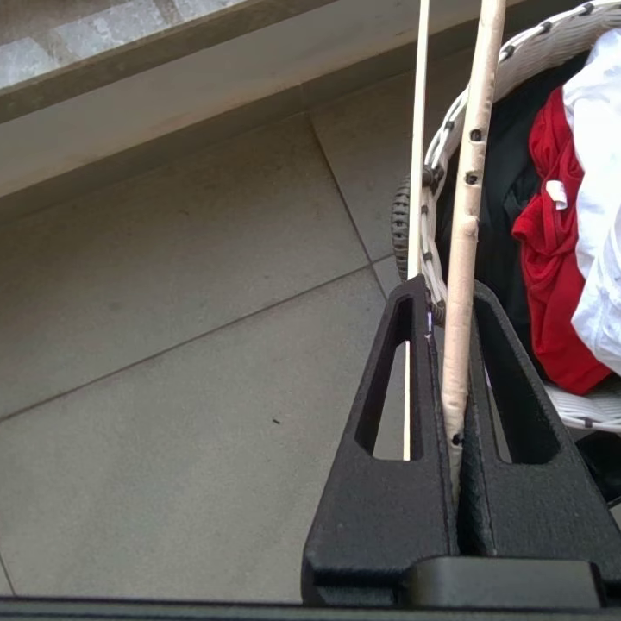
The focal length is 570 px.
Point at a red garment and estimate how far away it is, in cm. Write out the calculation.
Pixel: (544, 229)
Opposite edges: (536, 116), (573, 392)
Size in the image = √((573 − 536)² + (392 − 116)²) = 278 px
Actual size ≈ 24.4 cm
Depth = focal length × actual size ÷ size in the image = 570 × 24.4 ÷ 278 = 50.0 cm
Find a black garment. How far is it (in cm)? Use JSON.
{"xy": [510, 188], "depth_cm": 47.7}
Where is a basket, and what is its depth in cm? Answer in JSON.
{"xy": [620, 410], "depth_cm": 48.1}
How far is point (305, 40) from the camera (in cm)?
62.5
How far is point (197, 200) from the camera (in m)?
0.762
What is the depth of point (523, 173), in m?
0.484
